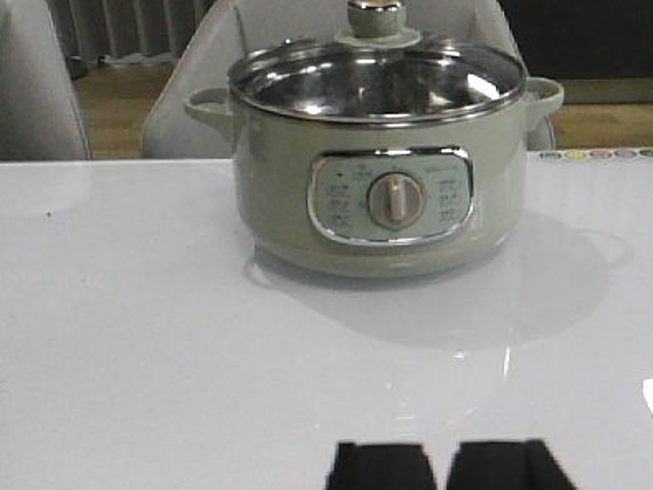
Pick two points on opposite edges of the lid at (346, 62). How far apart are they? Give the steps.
True size ~ 23.3 cm
Edges: (238, 62), (519, 62)
Size in pixels = 519 - 238 = 281 px
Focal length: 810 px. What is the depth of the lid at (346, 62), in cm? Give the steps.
Depth = focal length * true size / size in pixels = 810 * 23.3 / 281 = 67.2 cm
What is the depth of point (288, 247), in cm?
62.5
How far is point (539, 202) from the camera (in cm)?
79.5
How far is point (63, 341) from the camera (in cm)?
57.6
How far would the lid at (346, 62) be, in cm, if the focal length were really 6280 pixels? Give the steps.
Depth = focal length * true size / size in pixels = 6280 * 23.3 / 281 = 520.7 cm
